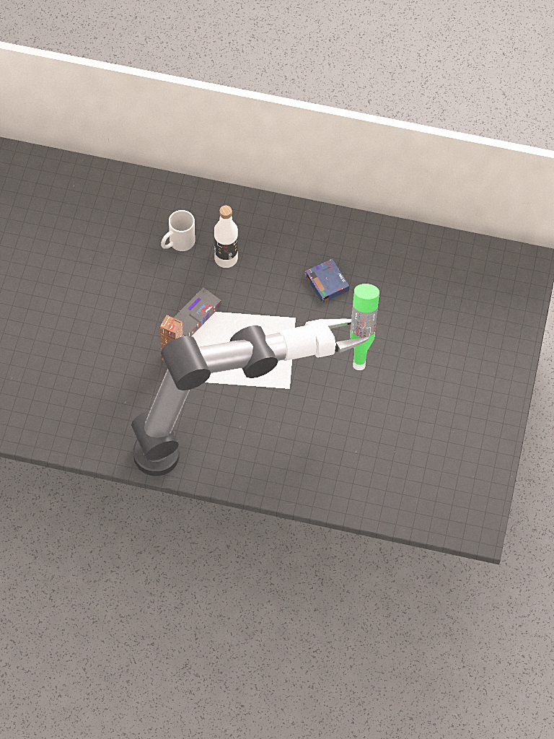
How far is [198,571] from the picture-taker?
575.3 cm

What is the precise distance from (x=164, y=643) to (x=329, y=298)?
1.041 m

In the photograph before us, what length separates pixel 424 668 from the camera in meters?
5.635

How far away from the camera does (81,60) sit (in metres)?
5.315

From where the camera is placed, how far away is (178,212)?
214.24 inches

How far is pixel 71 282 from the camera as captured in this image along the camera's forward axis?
544.3cm

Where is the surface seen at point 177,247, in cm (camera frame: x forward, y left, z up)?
(547.8, 25.7, 31.7)

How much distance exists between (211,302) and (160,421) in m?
0.495

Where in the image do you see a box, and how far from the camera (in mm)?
[327,281], 5428 mm

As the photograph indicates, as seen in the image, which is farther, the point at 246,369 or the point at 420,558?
the point at 420,558

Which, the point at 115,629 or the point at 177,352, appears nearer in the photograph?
the point at 177,352

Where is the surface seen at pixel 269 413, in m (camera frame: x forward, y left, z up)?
(5.277, 0.019, -0.109)

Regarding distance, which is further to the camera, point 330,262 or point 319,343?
point 330,262

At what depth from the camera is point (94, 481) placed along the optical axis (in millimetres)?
5874

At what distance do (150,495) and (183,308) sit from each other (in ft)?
2.310

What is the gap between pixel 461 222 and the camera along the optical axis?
18.217ft

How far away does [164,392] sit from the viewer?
4.925 meters

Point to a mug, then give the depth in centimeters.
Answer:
(180, 231), 540.9 centimeters

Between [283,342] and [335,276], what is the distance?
491mm
